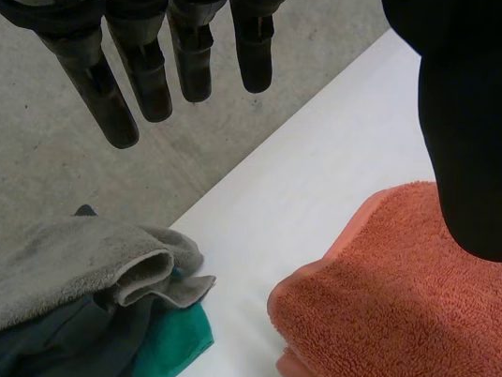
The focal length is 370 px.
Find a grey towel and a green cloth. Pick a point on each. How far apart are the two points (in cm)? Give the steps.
Grey towel: at (72, 257), depth ≈ 38.6 cm
Green cloth: at (179, 337), depth ≈ 37.0 cm
Gap across the image ≈ 14.1 cm
Depth gap = 38.6 − 37.0 = 1.6 cm
Distance = √(gap across the image² + depth gap²) = √(14.1² + 1.6²) = 14.2 cm
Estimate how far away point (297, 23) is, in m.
0.798
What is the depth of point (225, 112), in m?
0.761
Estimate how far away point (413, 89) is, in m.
0.520
